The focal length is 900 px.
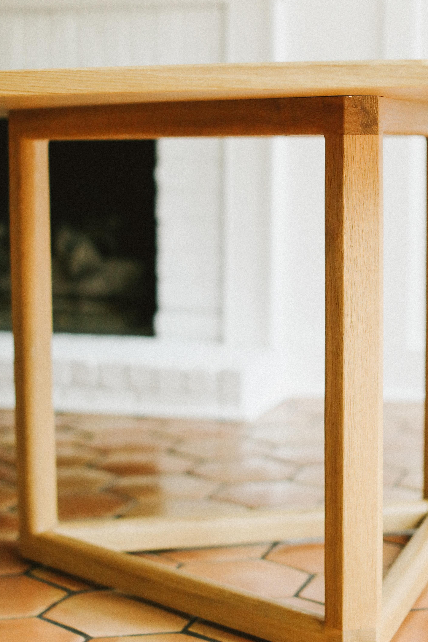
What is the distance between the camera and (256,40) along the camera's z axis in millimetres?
2715

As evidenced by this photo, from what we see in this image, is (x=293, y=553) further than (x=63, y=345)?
No

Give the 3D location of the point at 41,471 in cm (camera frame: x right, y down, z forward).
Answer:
(-25, 22, 130)

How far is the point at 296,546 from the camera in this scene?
1.39 meters

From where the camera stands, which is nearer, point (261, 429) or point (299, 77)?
point (299, 77)

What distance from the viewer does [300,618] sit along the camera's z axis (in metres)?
1.02

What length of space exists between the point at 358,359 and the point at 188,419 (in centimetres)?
152

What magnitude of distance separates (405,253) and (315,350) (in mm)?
403

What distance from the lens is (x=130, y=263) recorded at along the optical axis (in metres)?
3.01

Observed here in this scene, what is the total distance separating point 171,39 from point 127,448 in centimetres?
137

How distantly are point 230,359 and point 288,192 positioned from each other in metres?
0.57

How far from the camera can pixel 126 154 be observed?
297 centimetres

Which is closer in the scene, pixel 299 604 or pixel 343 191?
pixel 343 191

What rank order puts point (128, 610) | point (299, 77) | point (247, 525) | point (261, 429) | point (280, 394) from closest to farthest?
point (299, 77) → point (128, 610) → point (247, 525) → point (261, 429) → point (280, 394)

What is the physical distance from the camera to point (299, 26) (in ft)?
8.93

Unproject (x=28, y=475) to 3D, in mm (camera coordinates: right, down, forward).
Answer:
(-266, 222, 1298)

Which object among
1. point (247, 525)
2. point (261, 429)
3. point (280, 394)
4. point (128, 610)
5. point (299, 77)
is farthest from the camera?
point (280, 394)

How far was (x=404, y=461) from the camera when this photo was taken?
1922 mm

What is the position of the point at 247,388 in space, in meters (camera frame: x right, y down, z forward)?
(0.09, 0.19, 2.48)

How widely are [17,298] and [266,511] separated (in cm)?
52

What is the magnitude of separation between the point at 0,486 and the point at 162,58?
1559mm

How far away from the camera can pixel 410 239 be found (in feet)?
8.84

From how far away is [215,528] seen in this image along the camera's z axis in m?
1.36
